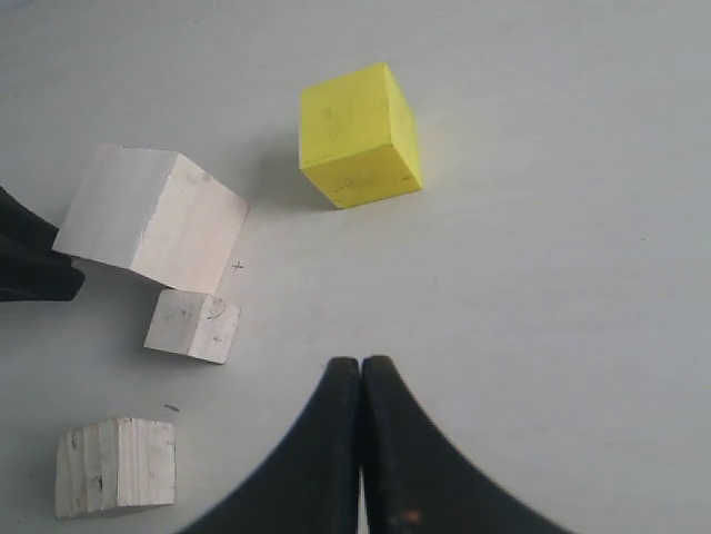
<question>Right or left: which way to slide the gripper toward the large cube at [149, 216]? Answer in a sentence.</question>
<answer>For alignment with the large cube at [149, 216], the direction of travel is left.</answer>
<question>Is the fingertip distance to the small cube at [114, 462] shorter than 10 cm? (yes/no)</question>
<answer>No.</answer>
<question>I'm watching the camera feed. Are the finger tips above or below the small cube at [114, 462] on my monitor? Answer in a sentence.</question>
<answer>In the shot, the finger tips are above the small cube at [114, 462].</answer>
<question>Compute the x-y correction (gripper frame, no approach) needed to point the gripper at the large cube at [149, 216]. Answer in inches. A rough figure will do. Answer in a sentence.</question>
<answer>Aligning the claw with the large cube at [149, 216] in gripper coordinates takes 5 in to the left and 1 in down.</answer>
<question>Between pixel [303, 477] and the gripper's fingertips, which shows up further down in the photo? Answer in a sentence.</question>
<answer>Pixel [303, 477] is further down in the photo.</answer>
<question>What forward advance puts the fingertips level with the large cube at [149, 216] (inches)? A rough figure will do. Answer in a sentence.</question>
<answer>The remaining forward travel before the fingers are even with the large cube at [149, 216] is 9 in.</answer>
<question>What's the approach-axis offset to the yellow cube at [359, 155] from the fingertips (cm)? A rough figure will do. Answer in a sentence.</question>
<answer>To be level with the yellow cube at [359, 155], the gripper must still advance 22 cm.</answer>
